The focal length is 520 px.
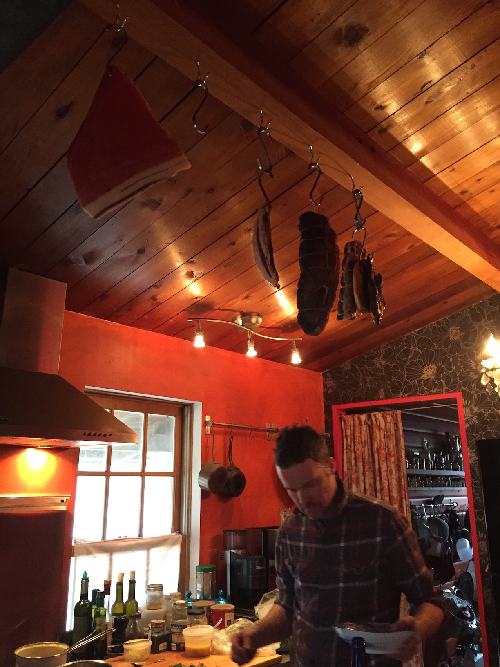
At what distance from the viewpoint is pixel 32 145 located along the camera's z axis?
6.65ft

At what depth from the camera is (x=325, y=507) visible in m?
1.69

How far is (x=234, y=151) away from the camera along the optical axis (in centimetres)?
225

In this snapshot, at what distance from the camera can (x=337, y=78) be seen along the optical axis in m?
2.07

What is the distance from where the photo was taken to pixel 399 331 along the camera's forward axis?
14.8 feet

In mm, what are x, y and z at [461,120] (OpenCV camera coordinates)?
(963, -967, 2352)

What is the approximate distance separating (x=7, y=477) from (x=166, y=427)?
1287 mm

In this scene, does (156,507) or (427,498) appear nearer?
(156,507)

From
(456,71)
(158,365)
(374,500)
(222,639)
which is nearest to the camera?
(374,500)

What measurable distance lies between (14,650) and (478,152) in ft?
10.9

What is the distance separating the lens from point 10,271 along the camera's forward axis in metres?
2.69

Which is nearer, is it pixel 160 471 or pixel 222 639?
pixel 222 639

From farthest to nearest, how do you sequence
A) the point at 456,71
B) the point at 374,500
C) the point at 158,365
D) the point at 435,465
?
the point at 435,465, the point at 158,365, the point at 456,71, the point at 374,500

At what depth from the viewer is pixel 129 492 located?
3.39 metres

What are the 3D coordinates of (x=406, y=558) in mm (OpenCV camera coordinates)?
(481, 693, 1591)

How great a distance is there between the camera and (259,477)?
13.3 feet

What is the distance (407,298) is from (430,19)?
2318 mm

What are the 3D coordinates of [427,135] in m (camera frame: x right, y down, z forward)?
(0.83, -0.92, 2.41)

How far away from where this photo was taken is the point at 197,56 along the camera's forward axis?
1.55 meters

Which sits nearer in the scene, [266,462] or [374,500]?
[374,500]

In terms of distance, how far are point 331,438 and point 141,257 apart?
2840 millimetres

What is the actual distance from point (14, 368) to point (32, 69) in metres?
1.41

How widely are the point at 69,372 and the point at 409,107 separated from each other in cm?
225
